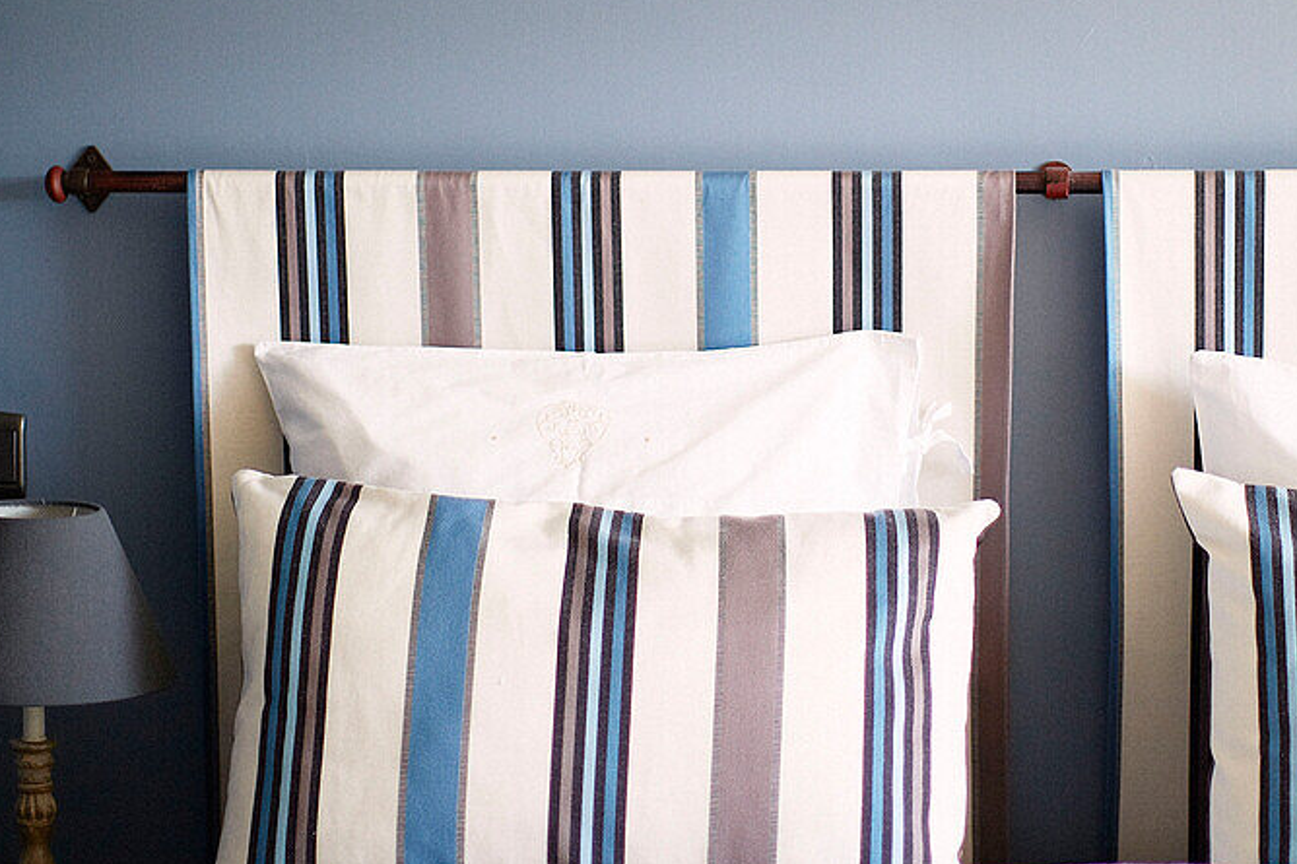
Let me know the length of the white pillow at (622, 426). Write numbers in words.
fifty-five centimetres

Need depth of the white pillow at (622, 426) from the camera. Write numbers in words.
one hundred sixty-nine centimetres

